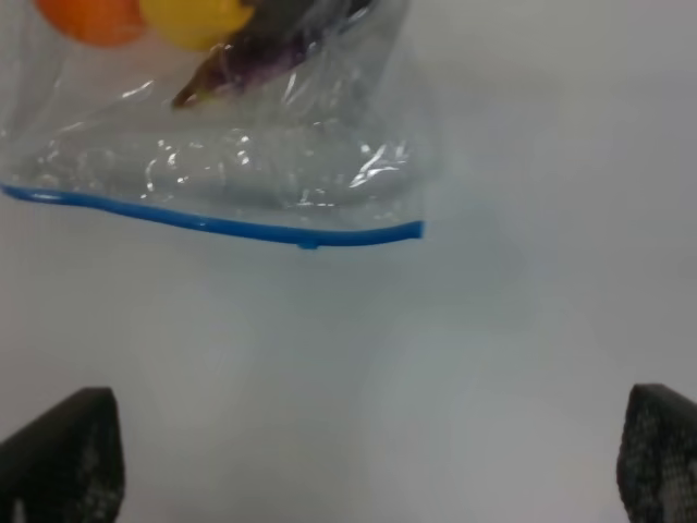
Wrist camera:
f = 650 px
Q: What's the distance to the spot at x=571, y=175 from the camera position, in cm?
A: 33.9 centimetres
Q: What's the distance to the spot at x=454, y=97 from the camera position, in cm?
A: 36.5 centimetres
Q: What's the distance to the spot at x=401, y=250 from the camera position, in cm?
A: 37.3 centimetres
